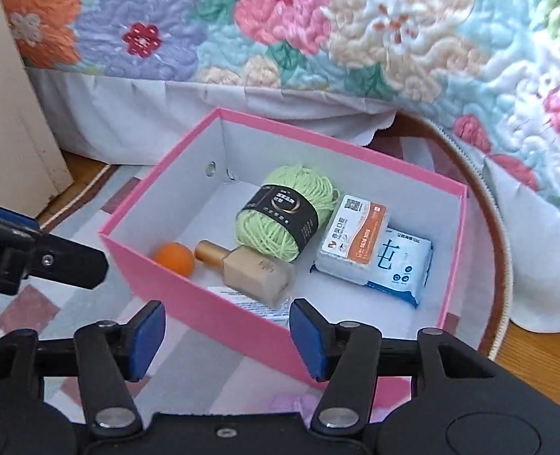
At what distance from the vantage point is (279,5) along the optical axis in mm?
350

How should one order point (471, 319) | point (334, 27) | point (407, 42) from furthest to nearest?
point (471, 319) > point (334, 27) > point (407, 42)

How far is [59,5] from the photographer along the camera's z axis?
0.33 meters

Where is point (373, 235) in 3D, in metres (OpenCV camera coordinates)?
(0.091, 0.008, 0.361)

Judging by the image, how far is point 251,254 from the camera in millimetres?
353

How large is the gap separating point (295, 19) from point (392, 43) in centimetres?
11.2

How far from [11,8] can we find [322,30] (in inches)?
14.95

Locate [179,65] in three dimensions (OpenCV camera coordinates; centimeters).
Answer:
(-11.4, -19.3, 40.8)

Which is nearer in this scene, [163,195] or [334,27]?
[334,27]

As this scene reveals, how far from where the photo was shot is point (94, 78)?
1.355 feet

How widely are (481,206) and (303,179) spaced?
0.606 feet

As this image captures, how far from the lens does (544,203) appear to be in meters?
0.28

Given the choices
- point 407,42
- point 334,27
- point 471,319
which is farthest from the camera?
point 471,319

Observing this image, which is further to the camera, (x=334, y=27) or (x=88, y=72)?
(x=88, y=72)

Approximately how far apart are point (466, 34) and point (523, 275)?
23.6 cm

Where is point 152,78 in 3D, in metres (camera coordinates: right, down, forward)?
(-0.150, -0.182, 0.416)

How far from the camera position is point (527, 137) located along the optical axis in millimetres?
259

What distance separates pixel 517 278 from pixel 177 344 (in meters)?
0.35

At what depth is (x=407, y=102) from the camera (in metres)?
0.35

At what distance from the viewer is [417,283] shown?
0.36 meters

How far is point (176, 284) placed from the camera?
0.918 feet

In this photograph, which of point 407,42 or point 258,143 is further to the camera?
point 258,143

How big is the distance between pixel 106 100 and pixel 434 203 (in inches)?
16.09
